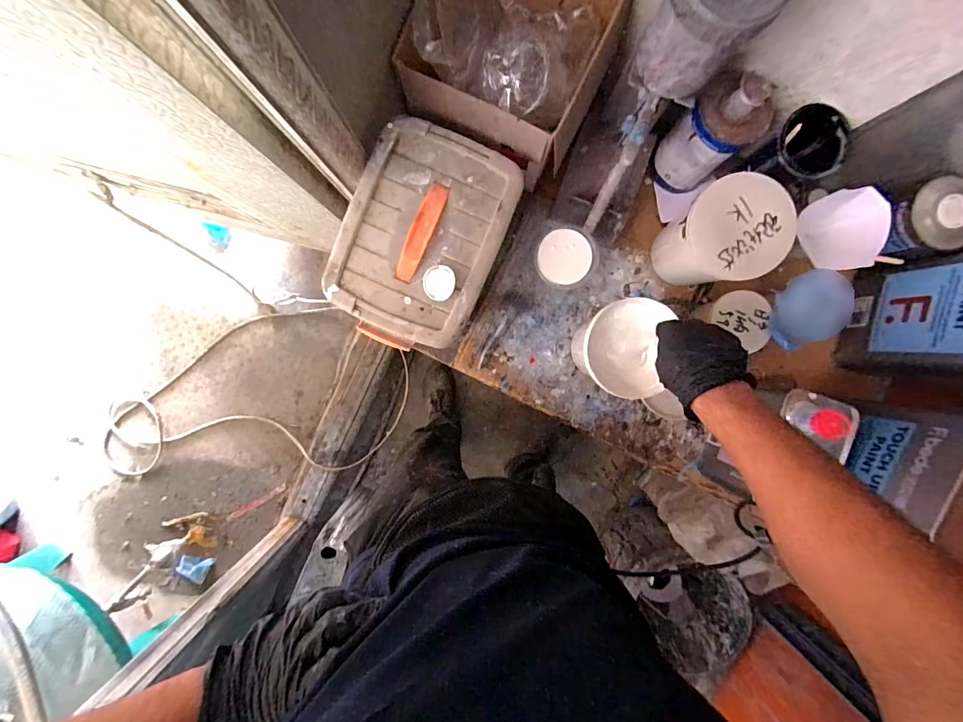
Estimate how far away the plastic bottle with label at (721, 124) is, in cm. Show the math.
Endpoints: (660, 181), (769, 81)
True size ≈ 22.4 cm
Size in pixels = sqrt((769 - 660)^2 + (181 - 81)^2) = 148 px
Focal length ≈ 400 px
Depth = focal length * true size / size in pixels = 400 * 22.4 / 148 = 60.5 cm
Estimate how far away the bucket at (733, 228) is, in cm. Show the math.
Endpoints: (655, 238), (795, 237)
True size ≈ 21.1 cm
Size in pixels = sqrt((795 - 655)^2 + (238 - 237)^2) = 140 px
Depth = focal length * true size / size in pixels = 400 * 21.1 / 140 = 60.3 cm
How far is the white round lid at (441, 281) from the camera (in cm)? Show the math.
Endpoints: (438, 264), (438, 302)
True size ≈ 5.0 cm
Size in pixels = 302 - 264 = 38 px
Depth = focal length * true size / size in pixels = 400 * 5.0 / 38 = 52.6 cm
